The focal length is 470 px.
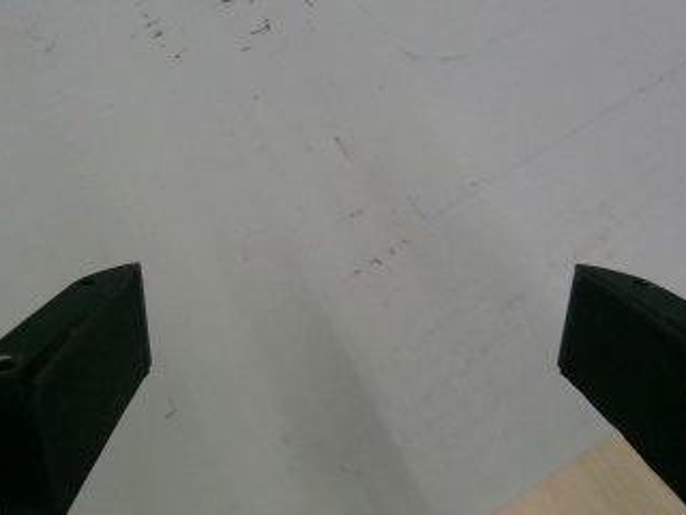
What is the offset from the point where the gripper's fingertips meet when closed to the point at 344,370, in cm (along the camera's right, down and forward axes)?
(-0.1, 4.5, 10.0)

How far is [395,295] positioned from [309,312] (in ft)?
0.137

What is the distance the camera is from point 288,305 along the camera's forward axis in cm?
22.2

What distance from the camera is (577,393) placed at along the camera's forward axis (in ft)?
0.692

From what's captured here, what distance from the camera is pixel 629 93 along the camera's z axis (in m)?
0.267

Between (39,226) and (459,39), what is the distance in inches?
10.16

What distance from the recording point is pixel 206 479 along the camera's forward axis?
0.641 ft

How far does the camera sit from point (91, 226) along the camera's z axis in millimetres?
234

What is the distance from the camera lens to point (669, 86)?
0.269 metres

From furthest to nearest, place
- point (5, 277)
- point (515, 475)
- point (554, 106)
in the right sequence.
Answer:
point (554, 106) > point (5, 277) > point (515, 475)

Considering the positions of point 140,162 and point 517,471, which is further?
point 140,162

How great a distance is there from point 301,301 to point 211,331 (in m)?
0.045

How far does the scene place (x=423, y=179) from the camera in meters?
0.246

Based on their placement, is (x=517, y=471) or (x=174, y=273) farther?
(x=174, y=273)

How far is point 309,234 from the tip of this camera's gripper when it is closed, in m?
0.125

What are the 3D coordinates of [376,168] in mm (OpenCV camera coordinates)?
(17, -47, 248)

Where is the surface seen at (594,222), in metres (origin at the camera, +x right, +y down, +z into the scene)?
(0.124, -0.018, 0.240)

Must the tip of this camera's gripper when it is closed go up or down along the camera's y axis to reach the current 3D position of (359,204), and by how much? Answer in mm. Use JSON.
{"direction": "up", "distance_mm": 33}

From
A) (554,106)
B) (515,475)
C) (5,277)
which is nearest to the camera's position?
(515,475)

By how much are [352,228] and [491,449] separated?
0.386 feet

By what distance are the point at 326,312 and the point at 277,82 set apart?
0.138m

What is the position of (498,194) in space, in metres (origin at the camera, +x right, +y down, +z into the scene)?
(0.079, -0.032, 0.244)

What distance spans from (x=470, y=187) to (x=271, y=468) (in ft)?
0.544

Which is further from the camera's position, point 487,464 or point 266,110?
point 266,110

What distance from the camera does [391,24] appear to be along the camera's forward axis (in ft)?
0.926

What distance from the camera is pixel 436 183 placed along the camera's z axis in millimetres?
246

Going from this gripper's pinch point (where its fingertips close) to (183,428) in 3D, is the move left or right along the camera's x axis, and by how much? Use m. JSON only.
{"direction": "left", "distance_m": 0.072}
